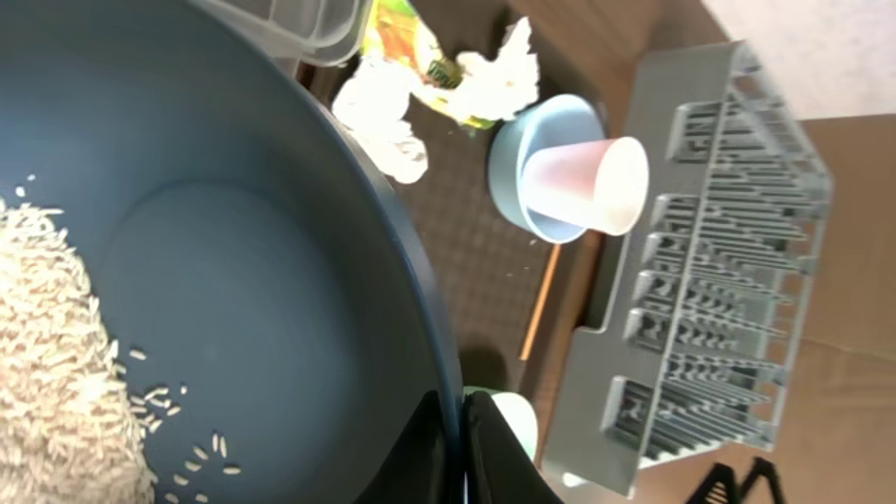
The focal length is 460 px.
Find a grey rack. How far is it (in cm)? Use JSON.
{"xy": [689, 336], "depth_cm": 65.1}
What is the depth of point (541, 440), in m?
0.492
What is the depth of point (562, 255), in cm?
46.3
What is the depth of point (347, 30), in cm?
18.9
